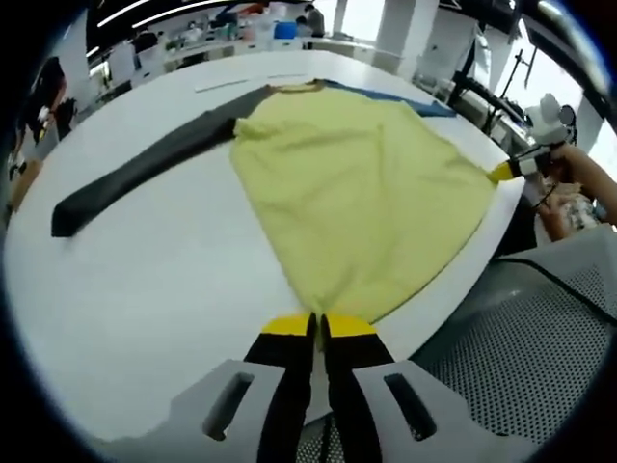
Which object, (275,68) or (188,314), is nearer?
(188,314)

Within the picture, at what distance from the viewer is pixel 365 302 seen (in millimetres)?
132

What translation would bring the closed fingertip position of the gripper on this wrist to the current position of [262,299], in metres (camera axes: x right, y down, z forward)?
(-0.033, -0.003, 0.002)

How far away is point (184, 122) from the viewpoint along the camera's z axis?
25.0 centimetres

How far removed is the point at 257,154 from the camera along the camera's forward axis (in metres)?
0.205

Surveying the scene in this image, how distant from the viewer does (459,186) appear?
226 mm

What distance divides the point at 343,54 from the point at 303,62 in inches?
101.70

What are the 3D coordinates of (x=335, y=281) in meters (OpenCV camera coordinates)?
(0.012, 0.037, 0.138)

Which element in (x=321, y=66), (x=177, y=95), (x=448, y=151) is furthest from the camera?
(x=321, y=66)

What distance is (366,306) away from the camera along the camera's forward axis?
0.130 metres

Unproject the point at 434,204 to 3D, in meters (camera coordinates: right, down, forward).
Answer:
(0.128, -0.026, 0.197)

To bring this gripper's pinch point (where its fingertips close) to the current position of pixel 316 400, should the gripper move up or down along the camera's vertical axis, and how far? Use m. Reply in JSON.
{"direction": "down", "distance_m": 0.055}

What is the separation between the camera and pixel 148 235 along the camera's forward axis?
0.454 ft

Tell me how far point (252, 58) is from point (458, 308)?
38.53 inches

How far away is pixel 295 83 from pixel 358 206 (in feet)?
1.246

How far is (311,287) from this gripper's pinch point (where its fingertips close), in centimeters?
1.4

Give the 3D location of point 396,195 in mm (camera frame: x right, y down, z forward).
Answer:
(81, -33, 195)

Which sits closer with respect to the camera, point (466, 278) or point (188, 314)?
point (188, 314)

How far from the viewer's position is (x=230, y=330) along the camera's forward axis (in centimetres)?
11.1

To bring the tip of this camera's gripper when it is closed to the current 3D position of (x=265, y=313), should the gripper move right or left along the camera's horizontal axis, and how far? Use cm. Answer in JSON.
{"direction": "left", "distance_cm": 3.1}

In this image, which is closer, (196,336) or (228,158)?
(196,336)

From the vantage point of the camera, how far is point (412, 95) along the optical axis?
479 mm

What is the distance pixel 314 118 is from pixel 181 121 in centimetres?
22.7

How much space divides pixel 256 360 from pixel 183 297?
0.088 meters

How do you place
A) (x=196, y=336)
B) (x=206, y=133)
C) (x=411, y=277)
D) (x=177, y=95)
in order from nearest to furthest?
(x=196, y=336) → (x=411, y=277) → (x=206, y=133) → (x=177, y=95)

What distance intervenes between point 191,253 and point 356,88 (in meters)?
0.472

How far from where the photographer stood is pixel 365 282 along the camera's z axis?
14.0cm
